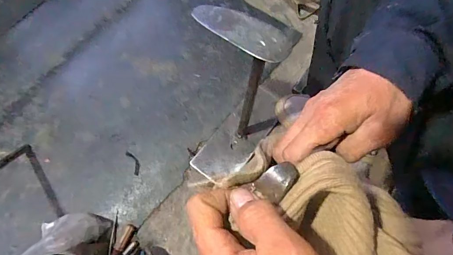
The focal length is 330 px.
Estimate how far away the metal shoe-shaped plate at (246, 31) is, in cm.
48.2
